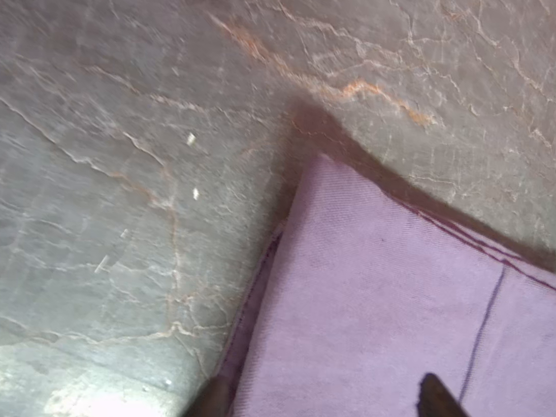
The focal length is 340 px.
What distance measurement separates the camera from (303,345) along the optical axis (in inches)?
7.84

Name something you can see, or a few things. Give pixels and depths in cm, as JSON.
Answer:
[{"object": "trousers", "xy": [366, 318], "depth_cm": 21.8}]

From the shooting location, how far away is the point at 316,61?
224 mm

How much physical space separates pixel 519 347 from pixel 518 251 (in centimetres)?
8.5

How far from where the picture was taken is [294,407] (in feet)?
0.651

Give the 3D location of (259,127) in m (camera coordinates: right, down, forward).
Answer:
(-0.010, -0.048, 0.215)

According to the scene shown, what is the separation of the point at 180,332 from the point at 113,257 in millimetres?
55

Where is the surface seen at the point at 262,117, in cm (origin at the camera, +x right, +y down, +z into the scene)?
(-0.8, -5.3, 21.5)

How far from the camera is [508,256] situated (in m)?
0.271

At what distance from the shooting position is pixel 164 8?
0.632ft

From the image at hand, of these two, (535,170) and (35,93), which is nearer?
(35,93)

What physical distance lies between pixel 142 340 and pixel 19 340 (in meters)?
0.054

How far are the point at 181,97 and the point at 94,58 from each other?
43 mm

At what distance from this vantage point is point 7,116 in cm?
17.5

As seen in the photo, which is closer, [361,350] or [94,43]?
[94,43]

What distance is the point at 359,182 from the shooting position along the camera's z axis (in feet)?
0.651

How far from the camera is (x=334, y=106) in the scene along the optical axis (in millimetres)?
232

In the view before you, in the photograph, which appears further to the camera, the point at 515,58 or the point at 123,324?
the point at 515,58
